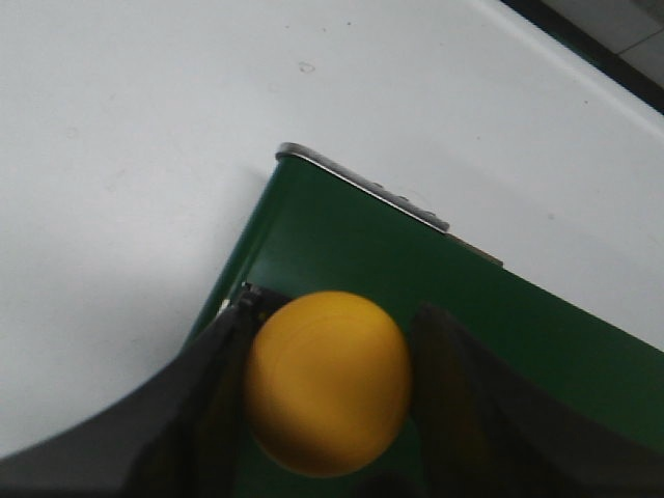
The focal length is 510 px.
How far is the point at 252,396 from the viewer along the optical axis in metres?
0.113

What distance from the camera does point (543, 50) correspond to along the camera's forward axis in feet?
1.134

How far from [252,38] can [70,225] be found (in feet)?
0.453

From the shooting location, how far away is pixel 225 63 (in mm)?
279

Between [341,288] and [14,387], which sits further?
[14,387]

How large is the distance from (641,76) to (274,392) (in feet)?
1.206

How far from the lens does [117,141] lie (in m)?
0.256

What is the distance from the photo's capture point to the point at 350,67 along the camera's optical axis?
0.985ft

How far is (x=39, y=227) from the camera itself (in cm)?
24.0

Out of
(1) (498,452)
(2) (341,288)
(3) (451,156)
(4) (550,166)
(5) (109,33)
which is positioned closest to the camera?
(1) (498,452)

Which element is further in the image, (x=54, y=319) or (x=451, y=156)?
(x=451, y=156)

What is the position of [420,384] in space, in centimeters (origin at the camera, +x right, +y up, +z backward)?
(2.0, -3.6, -11.7)

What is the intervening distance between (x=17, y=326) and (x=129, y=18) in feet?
0.531

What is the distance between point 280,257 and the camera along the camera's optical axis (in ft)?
0.657

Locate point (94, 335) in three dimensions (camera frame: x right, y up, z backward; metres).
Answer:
(-0.111, -0.051, -0.240)

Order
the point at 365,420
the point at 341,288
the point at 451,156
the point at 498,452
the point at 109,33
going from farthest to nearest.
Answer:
the point at 451,156 > the point at 109,33 > the point at 341,288 > the point at 365,420 > the point at 498,452

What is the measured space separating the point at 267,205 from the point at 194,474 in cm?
13.5

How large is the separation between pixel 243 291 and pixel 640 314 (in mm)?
279

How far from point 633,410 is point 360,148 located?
0.188 metres

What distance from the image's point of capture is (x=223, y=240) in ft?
0.868

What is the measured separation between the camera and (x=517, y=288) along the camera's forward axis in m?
0.230

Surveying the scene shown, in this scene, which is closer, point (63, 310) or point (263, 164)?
point (63, 310)

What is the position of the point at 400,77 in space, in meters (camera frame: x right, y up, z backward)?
(0.041, 0.090, -0.309)
